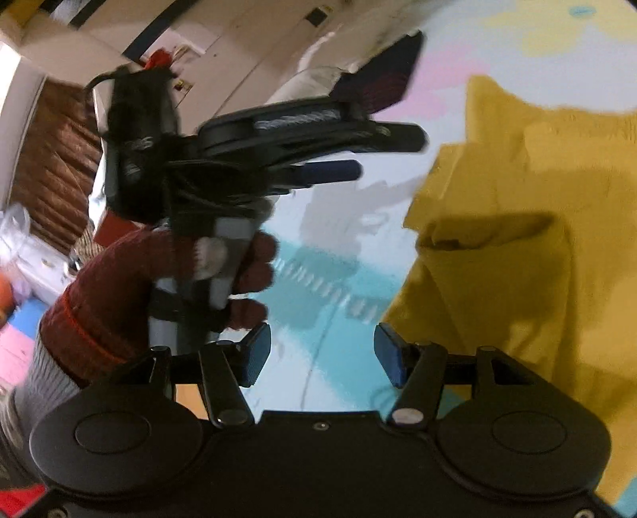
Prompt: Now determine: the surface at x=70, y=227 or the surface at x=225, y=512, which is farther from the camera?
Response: surface at x=70, y=227

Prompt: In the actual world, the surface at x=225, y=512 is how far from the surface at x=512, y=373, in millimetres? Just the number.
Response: 83

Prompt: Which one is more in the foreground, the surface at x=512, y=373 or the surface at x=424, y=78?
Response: surface at x=512, y=373

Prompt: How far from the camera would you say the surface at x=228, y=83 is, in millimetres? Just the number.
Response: 753

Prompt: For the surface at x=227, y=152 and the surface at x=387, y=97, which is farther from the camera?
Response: surface at x=387, y=97

